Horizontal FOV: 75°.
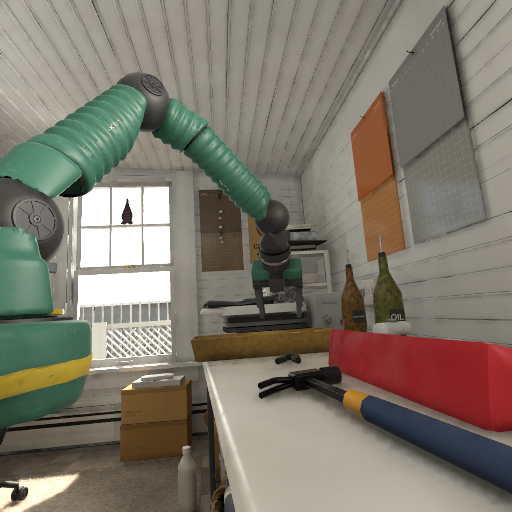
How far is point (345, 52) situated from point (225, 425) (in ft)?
5.43

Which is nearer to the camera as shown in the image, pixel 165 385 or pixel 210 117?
pixel 210 117

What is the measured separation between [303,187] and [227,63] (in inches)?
53.64

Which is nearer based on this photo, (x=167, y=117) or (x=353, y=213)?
(x=167, y=117)

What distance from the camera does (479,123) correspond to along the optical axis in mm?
923

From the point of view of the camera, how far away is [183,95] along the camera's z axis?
182.9 centimetres

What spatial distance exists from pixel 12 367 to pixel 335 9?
5.141 feet

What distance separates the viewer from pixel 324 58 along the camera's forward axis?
156.4cm

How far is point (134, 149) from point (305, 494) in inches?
100.60

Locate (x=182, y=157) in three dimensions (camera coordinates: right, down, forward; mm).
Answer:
(-560, -750, 2554)

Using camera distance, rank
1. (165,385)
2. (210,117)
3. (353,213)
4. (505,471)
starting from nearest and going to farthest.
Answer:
(505,471), (353,213), (210,117), (165,385)

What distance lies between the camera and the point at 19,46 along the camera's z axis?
1.49 meters

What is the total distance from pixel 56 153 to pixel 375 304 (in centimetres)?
88.4

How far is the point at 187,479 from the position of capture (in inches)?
59.72

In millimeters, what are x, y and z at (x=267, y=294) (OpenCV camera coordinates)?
(56, 186, 1623)

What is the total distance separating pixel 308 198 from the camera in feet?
8.74

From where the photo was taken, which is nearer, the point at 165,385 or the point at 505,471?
the point at 505,471

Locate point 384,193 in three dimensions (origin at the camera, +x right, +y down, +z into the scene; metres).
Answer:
(0.554, -0.269, 1.445)

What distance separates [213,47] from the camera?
1.50 m

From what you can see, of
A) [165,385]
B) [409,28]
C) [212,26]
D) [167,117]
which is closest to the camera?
[167,117]

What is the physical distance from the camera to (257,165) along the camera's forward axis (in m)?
2.69

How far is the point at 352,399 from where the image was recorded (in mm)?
395

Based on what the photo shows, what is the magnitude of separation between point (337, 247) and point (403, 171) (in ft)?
2.67
